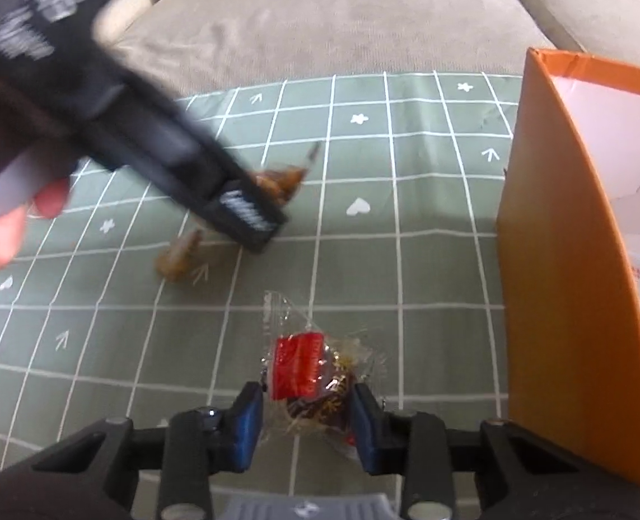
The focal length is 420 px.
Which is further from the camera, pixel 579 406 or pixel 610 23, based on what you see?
pixel 610 23

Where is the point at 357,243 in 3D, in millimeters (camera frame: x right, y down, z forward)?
(22, -10, 246)

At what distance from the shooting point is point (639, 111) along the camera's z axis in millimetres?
154

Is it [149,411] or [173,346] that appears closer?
[149,411]

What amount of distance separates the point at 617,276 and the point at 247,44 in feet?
1.590

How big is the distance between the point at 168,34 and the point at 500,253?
21.69 inches

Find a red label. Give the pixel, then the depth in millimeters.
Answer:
(308, 380), 133 millimeters

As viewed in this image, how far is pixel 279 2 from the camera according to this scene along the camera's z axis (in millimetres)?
517

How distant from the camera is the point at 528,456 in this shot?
2.86 inches

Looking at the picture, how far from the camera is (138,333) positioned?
23.0 cm

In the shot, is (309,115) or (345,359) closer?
(345,359)

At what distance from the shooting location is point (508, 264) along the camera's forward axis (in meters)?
0.203

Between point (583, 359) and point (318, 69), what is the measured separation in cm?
39.0

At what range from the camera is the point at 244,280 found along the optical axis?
0.794ft

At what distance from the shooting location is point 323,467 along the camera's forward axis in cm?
17.2

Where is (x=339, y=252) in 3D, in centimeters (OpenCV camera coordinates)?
(1.1, -0.5, 24.4)

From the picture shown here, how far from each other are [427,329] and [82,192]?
1.021 ft

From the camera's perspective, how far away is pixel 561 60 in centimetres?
14.9

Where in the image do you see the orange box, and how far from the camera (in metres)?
[575,275], 0.111 metres
